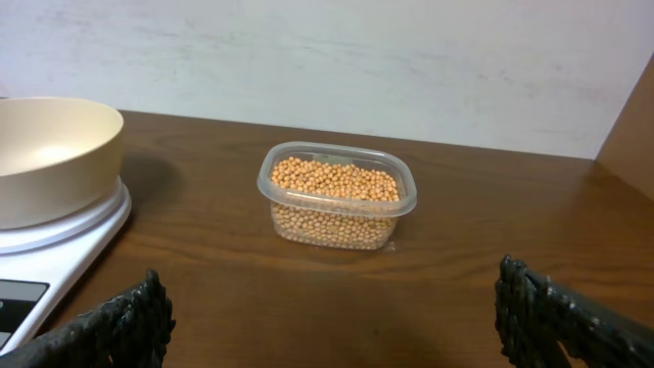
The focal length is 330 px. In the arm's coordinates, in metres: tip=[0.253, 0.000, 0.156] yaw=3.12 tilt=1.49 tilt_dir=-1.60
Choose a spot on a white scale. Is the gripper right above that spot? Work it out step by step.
White scale: at (51, 249)
Spot straight below the gripper: below the image
Gap right in the image ≈ -0.216 m
Gap up in the image ≈ 0.146 m
Image right, in the arm's axes = (cos(yaw), sin(yaw)) = (cos(3.12), sin(3.12)) = (-1.000, 0.022)
Image up, in the arm's axes = (-sin(yaw), cos(yaw)) = (-0.022, -1.000)
Move = gap right × image right + gap up × image up = -0.216 × (-1.000, 0.022) + 0.146 × (-0.022, -1.000) = (0.213, -0.151) m
Target = tip + move = (0.253, 0.000) + (0.213, -0.151) = (0.466, -0.151) m
Length of the move = √(0.213² + (-0.151)²) = 0.261 m
Lined up (within 0.02 m)? 0.261 ≥ 0.02, so no
